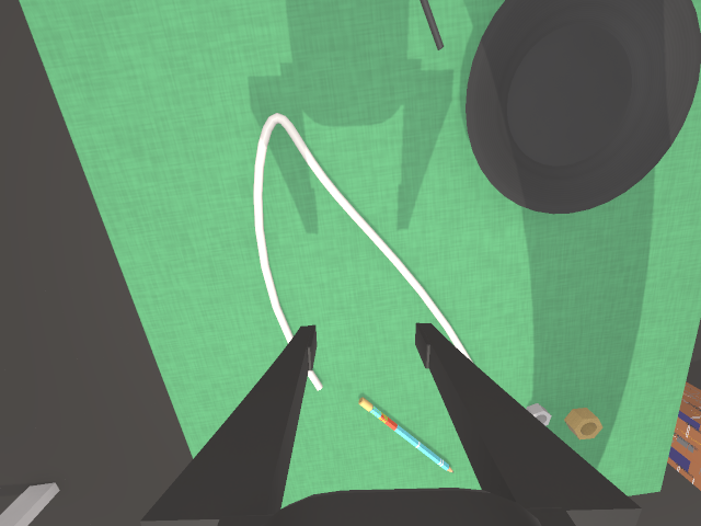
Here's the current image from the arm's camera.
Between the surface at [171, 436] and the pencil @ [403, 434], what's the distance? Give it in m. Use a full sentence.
A string stretched from the surface at [171, 436] to the pencil @ [403, 434] would measure 1.227 m.
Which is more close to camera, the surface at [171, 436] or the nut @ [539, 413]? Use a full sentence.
Looking at the surface at [171, 436] and the nut @ [539, 413], the camera sits closer to the nut @ [539, 413].
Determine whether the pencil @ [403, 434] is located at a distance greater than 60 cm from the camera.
no
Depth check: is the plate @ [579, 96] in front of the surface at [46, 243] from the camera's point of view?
yes
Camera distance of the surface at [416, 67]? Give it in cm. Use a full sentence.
In camera coordinates, the surface at [416, 67] has a depth of 20.1 cm.
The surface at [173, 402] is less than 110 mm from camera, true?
no
